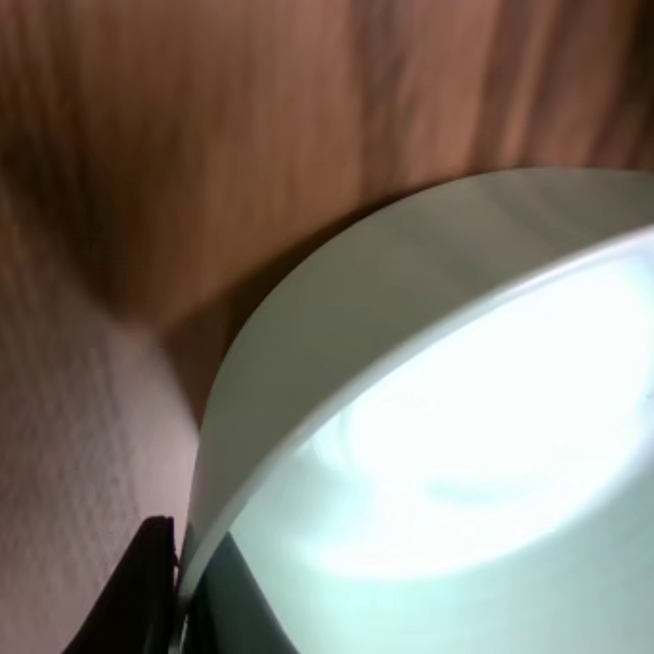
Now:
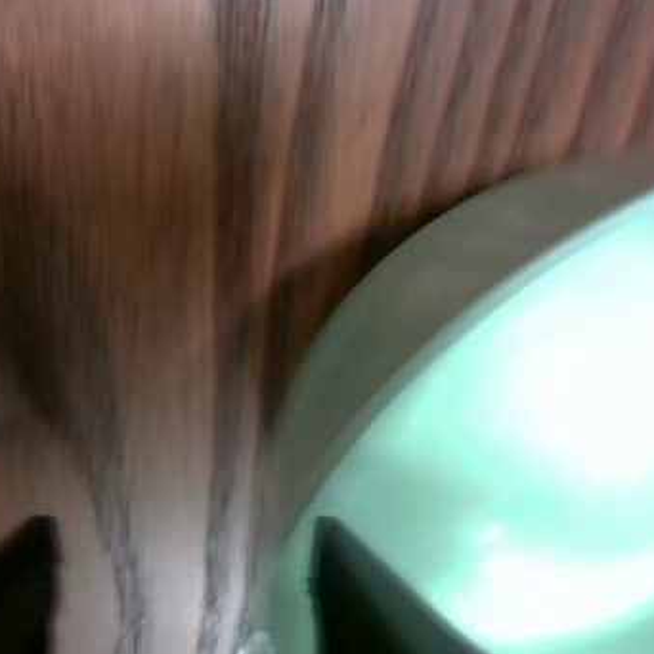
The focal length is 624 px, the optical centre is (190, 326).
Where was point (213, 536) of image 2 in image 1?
[504, 46]
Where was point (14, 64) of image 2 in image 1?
out of view
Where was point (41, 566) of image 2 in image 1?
on the gripper
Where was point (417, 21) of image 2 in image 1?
out of view
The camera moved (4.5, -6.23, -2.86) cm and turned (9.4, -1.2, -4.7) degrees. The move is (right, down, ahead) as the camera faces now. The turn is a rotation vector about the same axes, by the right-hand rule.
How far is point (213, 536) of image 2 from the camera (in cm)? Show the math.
In image 1: (504, 46)
Lens distortion: small
With the camera's turn undone = (504, 46) rotated by (-9.4, 1.2, 4.7) degrees = (520, 185)
Disparity in y = 185 - 536 = -351 px
Pixels from centre = 185 - 326 = -141 px
Depth = (focal length * move down - pixels from centre * move ahead) / disparity = (624 * (-6.23) - (-141) * (-2.86)) / (-351) = (-3887.52 - 403.26) / (-351) = -4290.78 / (-351) = 12.2 cm
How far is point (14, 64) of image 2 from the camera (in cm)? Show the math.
In image 1: out of view, so can't triangulate
Depth by eye ≈ 8.8 cm
